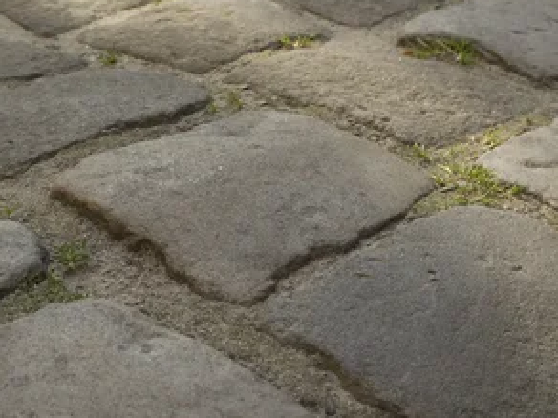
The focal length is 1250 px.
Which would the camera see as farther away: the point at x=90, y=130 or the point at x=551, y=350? The point at x=90, y=130
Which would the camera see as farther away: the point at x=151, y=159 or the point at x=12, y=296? The point at x=151, y=159
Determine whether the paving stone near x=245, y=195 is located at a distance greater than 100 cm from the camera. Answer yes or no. No
